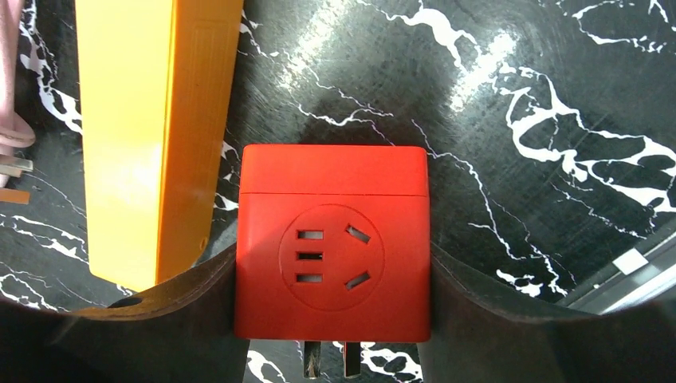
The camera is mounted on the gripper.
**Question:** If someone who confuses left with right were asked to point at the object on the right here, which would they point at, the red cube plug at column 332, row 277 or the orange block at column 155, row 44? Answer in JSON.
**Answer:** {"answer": "the orange block"}

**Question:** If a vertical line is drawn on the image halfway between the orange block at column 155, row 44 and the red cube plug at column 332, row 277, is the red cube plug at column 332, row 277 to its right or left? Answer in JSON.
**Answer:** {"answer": "right"}

